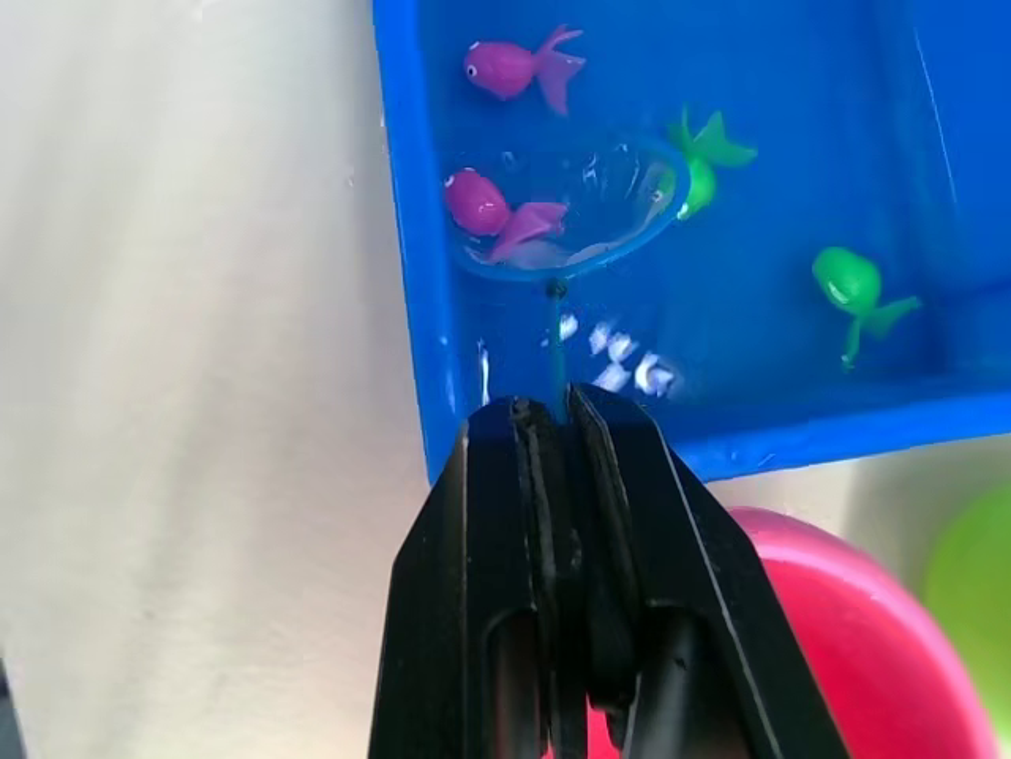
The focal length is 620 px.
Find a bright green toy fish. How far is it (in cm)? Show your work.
Position in the image: (847, 277)
Opposite edges: (815, 260), (884, 336)
Span in the image = √((884 - 815)² + (336 - 260)²) = 103 px
True span ≈ 3.7 cm
Depth = focal length × true span / span in the image = 620 × 3.7 / 103 = 22.3 cm
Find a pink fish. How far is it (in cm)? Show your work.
Position in the image: (499, 67)
Opposite edges: (471, 46), (575, 73)
Span in the image = √((575 - 471)² + (73 - 46)²) = 107 px
True span ≈ 3.7 cm
Depth = focal length × true span / span in the image = 620 × 3.7 / 107 = 21.4 cm
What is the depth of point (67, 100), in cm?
23.1
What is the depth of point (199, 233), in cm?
23.0
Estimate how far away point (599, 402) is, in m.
0.080
